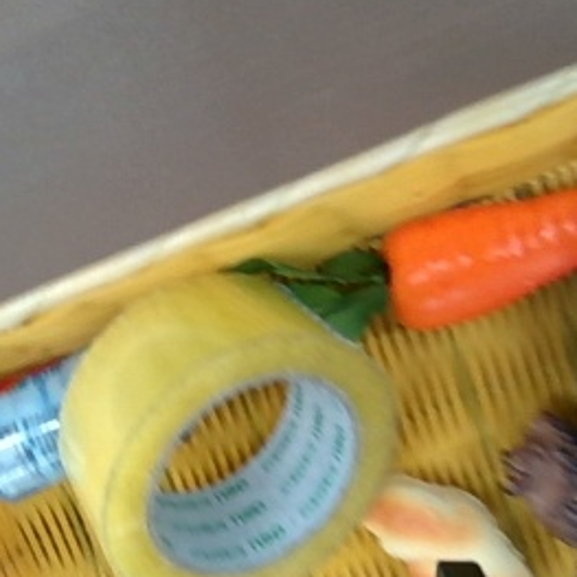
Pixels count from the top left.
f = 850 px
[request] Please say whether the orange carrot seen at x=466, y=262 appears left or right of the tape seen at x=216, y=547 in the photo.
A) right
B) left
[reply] A) right
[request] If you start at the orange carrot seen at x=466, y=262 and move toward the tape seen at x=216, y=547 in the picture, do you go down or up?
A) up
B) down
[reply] B) down
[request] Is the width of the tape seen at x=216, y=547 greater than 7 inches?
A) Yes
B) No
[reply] B) No
